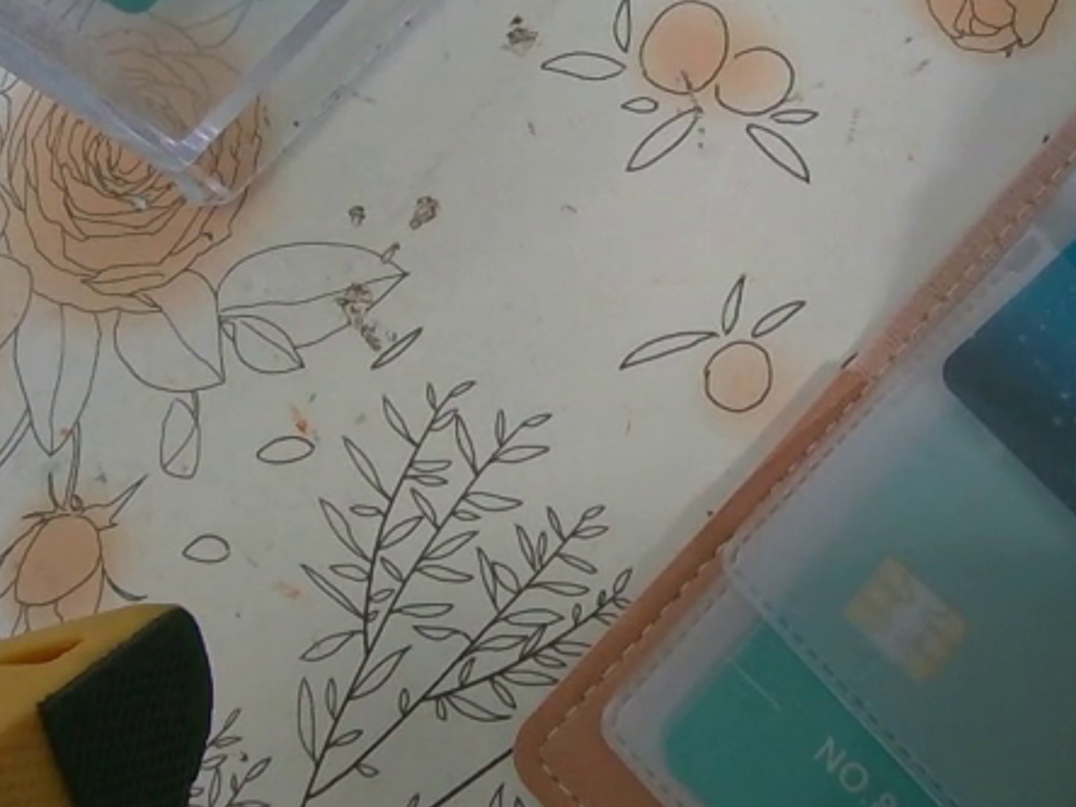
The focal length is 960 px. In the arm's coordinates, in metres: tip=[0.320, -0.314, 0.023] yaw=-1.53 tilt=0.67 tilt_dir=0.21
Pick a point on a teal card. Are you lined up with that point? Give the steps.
Teal card: at (769, 752)
Spot straight below the gripper: (680, 631)
Error right in the picture ≈ 0.010 m
Error up in the picture ≈ -0.012 m
Picture right, in the arm's axes = (cos(yaw), sin(yaw)) = (cos(-1.53), sin(-1.53)) = (0.041, -0.999)
Picture up, in the arm's axes = (-sin(yaw), cos(yaw)) = (0.999, 0.041)
Move = error right × picture right + error up × picture up = 0.010 × (0.041, -0.999) + (-0.012) × (0.999, 0.041) = (-0.012, -0.010) m
New position = tip + move = (0.320, -0.314) + (-0.012, -0.010) = (0.308, -0.324) m
Length of the move = √((-0.012)² + (-0.010)²) = 0.016 m
Lined up (within 0.02 m)? 0.016 < 0.02, so yes
